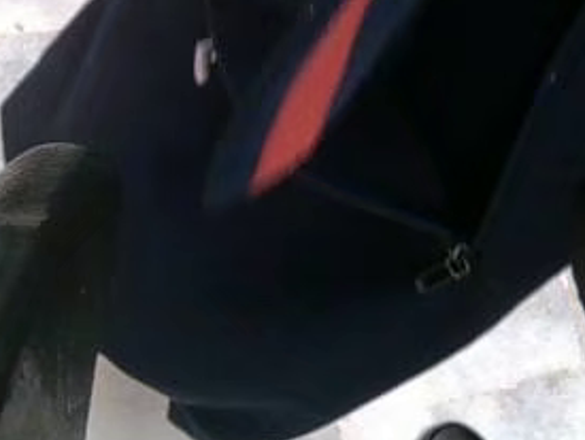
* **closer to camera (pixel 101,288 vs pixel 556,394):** Pixel 101,288.
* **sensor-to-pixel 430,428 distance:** 0.759 m.
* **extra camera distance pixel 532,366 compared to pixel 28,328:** 0.739 m.
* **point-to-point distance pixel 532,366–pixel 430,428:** 0.117 m.
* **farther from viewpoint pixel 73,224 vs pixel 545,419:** Pixel 545,419.
